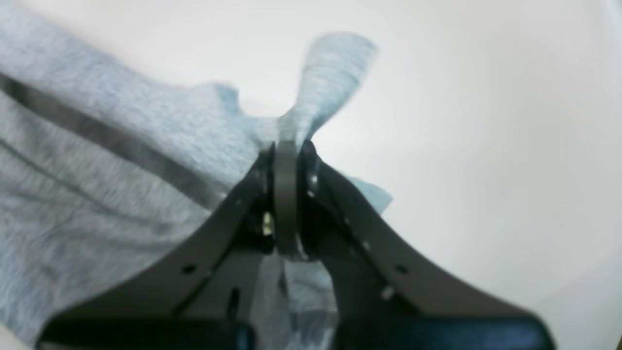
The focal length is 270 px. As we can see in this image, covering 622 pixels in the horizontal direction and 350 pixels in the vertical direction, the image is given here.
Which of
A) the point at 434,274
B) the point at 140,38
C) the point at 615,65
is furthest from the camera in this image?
the point at 615,65

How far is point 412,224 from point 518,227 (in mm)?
111

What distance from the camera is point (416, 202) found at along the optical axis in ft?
0.773

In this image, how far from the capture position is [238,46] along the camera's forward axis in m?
0.217

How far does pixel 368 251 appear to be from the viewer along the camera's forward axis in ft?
0.201

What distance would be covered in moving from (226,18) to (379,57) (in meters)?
0.134

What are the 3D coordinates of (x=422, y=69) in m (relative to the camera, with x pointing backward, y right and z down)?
(-0.246, 0.102, -0.098)

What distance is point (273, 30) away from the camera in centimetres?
22.4

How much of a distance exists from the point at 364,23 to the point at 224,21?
0.122 meters

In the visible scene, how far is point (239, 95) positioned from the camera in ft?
0.702

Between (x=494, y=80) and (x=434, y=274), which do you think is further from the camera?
(x=494, y=80)

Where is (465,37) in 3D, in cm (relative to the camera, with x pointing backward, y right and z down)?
(-25.9, 15.0, -13.5)

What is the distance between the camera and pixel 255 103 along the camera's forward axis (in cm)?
21.6

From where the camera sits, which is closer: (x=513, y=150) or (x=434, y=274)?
(x=434, y=274)

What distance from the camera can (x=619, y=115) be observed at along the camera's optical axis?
11.34 inches

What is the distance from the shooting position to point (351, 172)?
0.743ft

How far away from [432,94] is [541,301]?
22.5 cm

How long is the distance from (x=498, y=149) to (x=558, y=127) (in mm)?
80

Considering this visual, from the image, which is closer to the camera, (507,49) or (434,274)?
(434,274)

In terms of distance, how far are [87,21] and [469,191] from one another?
0.345 m

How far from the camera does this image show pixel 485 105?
25.6 centimetres

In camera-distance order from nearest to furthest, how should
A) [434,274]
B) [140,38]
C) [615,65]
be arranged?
[434,274] < [140,38] < [615,65]

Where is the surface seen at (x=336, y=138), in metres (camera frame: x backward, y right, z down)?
(-0.226, 0.021, -0.031)
